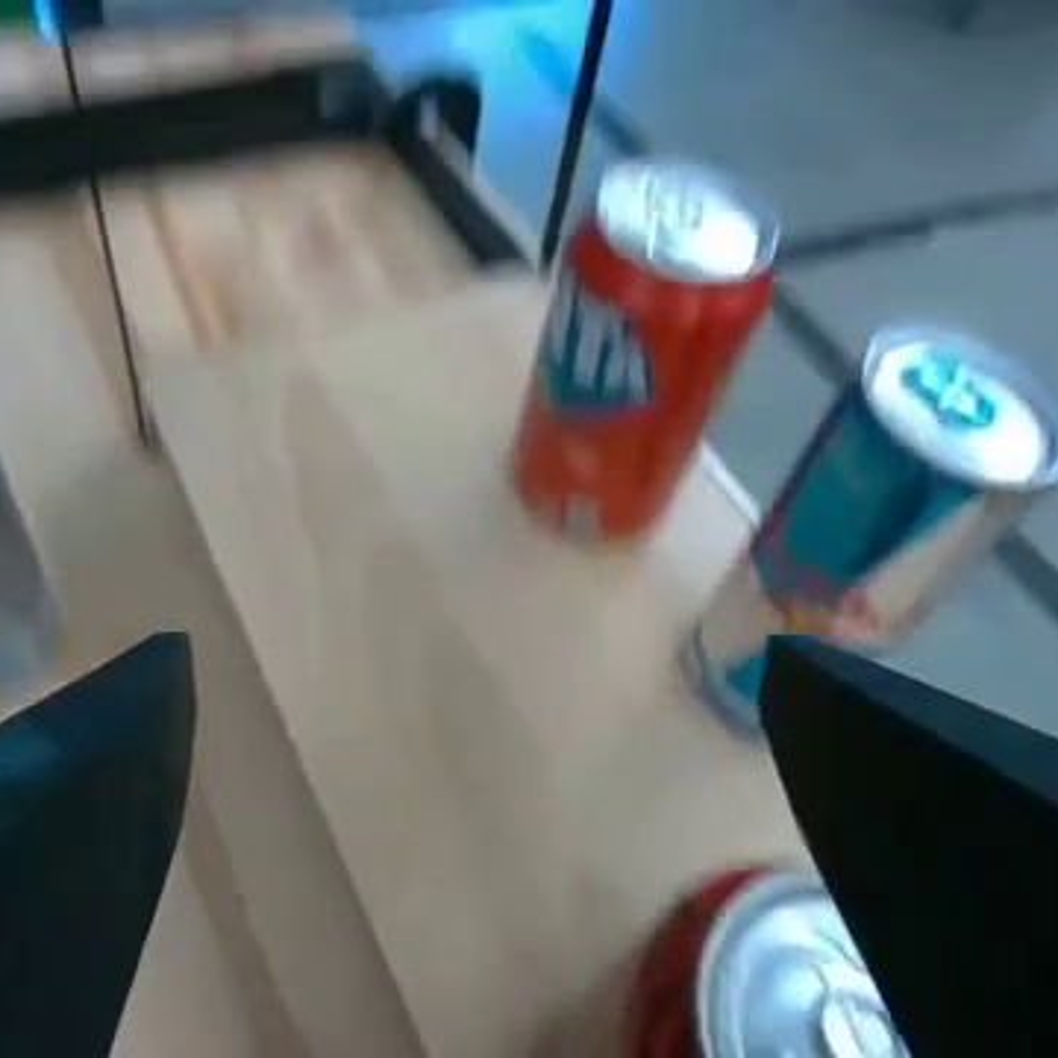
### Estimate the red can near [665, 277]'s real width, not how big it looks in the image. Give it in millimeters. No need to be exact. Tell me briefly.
roughly 58 millimeters

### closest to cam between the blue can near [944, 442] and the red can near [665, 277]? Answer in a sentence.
The blue can is the nearer one.

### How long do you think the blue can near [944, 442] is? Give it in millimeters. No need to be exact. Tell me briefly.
Around 134 millimeters, longest side.

